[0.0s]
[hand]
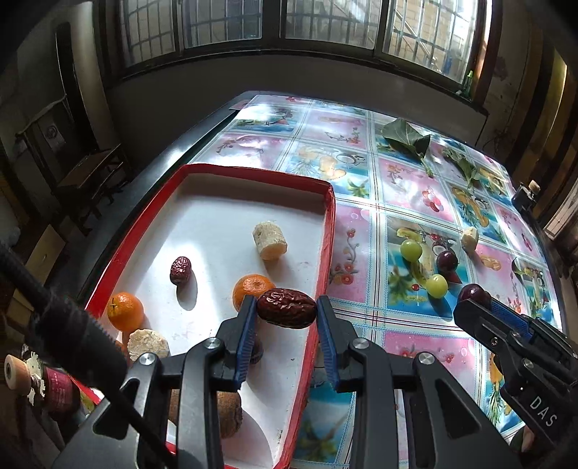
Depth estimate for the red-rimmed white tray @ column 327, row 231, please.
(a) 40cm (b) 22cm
(b)
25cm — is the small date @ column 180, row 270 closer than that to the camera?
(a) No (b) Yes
(b)
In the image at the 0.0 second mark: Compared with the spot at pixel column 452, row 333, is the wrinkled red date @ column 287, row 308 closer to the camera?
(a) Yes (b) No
(a)
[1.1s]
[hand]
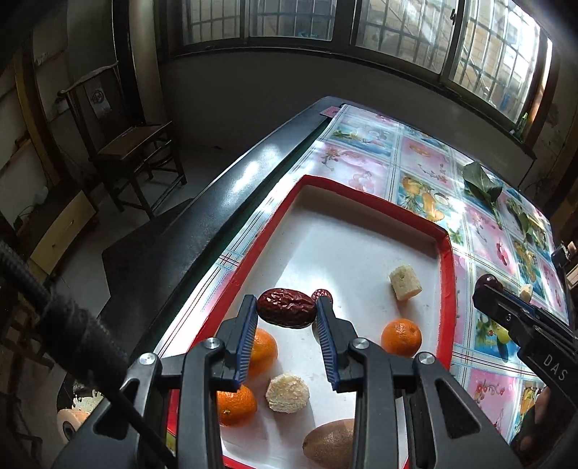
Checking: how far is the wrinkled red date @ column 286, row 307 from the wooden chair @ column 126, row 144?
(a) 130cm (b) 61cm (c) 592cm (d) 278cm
(a)
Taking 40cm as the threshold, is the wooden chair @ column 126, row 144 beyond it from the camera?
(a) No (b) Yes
(b)
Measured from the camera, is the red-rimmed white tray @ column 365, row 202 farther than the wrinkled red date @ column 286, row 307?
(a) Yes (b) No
(a)
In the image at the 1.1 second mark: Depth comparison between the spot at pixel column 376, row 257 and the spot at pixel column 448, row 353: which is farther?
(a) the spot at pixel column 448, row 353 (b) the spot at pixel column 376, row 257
(b)
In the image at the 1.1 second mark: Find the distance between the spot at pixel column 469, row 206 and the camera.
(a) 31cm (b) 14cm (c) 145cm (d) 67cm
(a)
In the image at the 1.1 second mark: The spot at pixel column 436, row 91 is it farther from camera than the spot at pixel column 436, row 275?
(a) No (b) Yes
(b)
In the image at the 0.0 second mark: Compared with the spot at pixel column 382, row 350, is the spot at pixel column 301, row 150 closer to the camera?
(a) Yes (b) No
(b)
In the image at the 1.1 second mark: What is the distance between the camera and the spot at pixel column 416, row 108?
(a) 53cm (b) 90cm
(b)
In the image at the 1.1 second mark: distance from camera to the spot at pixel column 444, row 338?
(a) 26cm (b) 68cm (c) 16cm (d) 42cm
(c)
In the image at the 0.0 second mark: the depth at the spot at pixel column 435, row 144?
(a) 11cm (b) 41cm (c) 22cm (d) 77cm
(b)
